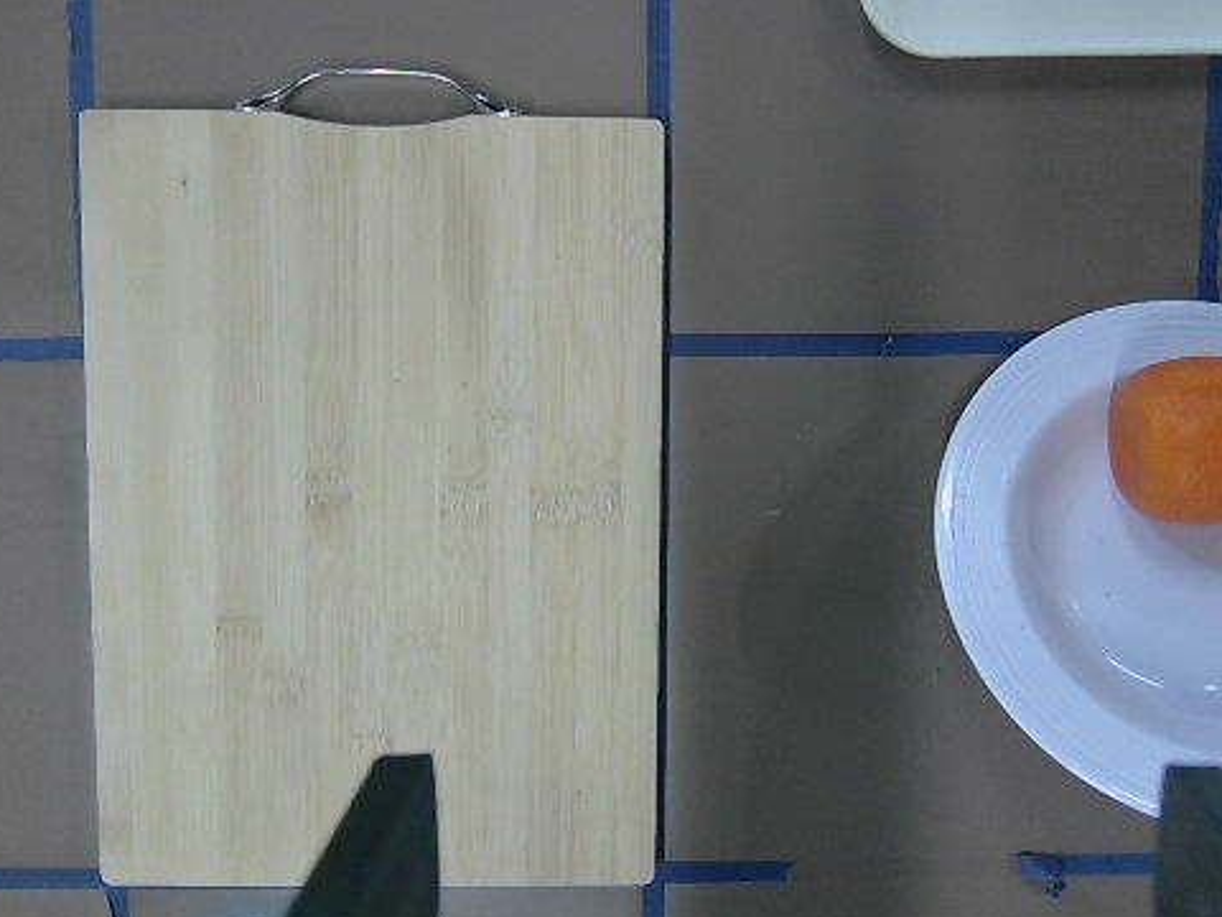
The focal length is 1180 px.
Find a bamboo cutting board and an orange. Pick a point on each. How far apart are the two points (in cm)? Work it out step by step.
Bamboo cutting board: pixel (375, 340), depth ≈ 50.6 cm
Orange: pixel (1205, 429), depth ≈ 48.0 cm
Offset in the image plane ≈ 34.7 cm
Depth offset = 50.6 − 48.0 = 2.6 cm
Total distance = √(offset in the image plane² + depth offset²) = √(34.7² + 2.6²) = 34.8 cm
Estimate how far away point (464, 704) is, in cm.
52.3
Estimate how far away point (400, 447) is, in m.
0.511
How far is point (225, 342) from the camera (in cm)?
50.5
